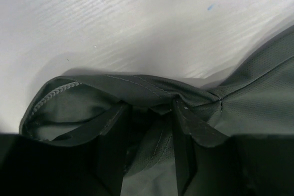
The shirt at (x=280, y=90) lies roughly 9.6 cm from the fingertips.
